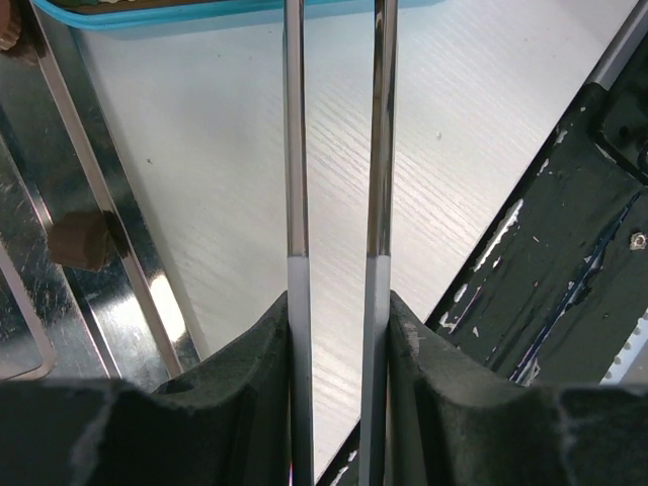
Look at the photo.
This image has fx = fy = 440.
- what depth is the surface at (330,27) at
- I'd estimate 210 mm.
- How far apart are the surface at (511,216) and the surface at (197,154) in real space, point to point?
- approx 167 mm
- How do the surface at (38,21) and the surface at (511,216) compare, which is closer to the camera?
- The surface at (38,21) is nearer.
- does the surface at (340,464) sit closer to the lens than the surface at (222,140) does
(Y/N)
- N
